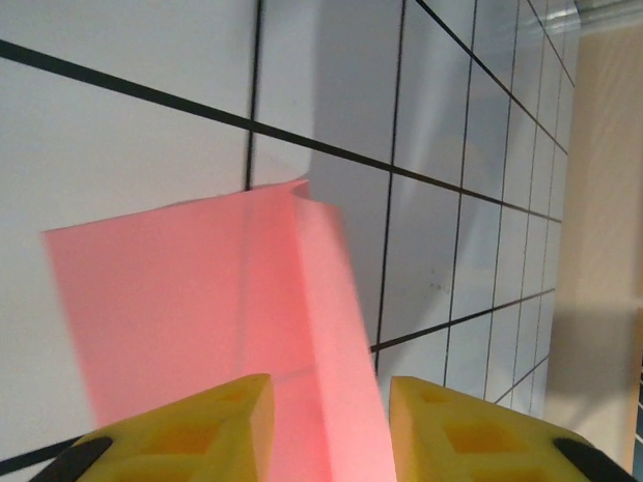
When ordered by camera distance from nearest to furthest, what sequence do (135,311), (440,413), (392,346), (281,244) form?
(440,413) → (135,311) → (281,244) → (392,346)

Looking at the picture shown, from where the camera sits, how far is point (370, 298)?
0.220 m

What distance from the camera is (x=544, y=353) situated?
588 mm

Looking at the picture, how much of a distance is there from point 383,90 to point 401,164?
0.139 feet

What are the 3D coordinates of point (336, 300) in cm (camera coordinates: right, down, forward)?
(0.7, 2.8, 19.7)

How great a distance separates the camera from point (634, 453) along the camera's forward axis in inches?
23.12

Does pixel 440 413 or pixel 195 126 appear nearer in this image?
pixel 440 413

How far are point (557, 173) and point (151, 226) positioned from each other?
0.576 meters

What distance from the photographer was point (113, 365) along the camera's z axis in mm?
119

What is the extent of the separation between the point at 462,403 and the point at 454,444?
0.011 metres

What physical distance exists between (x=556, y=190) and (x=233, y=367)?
0.550m

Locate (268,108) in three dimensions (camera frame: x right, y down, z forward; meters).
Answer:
(-0.020, -0.050, 0.156)

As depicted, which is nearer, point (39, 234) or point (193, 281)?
point (39, 234)

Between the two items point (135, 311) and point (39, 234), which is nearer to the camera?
point (39, 234)

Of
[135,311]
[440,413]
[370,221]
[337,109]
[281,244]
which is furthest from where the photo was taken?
[370,221]

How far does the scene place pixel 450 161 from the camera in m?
0.285

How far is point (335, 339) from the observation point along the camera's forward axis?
19.8 centimetres

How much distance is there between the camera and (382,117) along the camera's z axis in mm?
216

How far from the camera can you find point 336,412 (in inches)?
8.02

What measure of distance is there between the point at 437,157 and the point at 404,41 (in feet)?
0.247

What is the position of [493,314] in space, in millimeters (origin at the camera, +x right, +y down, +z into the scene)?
(163, 70, 386)

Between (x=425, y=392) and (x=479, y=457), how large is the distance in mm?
22

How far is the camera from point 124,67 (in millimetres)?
115
